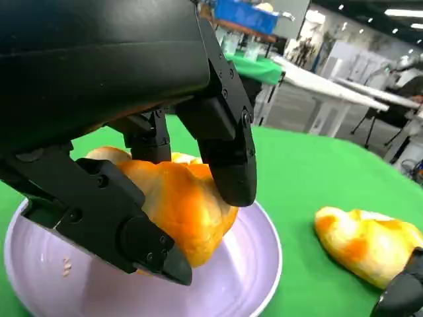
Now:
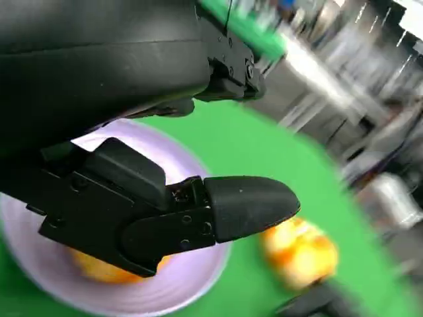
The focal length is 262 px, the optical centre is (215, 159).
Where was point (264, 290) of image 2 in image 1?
[347, 297]
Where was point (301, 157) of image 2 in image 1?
[335, 156]
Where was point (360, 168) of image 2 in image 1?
[410, 166]
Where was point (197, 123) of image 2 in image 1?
hidden
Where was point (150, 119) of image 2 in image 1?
hidden
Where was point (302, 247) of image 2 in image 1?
[372, 231]
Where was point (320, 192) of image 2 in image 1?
[372, 183]
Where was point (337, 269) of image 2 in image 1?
out of view
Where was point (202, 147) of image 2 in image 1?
hidden
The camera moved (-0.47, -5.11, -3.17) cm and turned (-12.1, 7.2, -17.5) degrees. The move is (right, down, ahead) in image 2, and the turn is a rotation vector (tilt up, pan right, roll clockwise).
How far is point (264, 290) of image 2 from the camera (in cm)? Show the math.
Same point in image 1: (347, 297)
Lens distortion: small
Without the rotation = (347, 297) rotated by (12.1, -7.2, 17.5) degrees = (266, 253)
Disparity in y = 253 - 290 = -37 px
Pixels from centre = 253 - 159 = 94 px
Depth = (focal length * move down - pixels from centre * move ahead) / disparity = (262 * (-5.11) - 94 * (-3.17)) / (-37) = (-1338.82 - (-297.98)) / (-37) = -1040.84 / (-37) = 28.1 cm
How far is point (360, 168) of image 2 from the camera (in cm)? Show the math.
Same point in image 1: (410, 166)
Lens distortion: small
Without the rotation = (410, 166) rotated by (12.1, -7.2, 17.5) degrees = (360, 162)
Disparity in y = 162 - 168 = -6 px, too small to triangulate
Depth by eye: about 255.9 cm
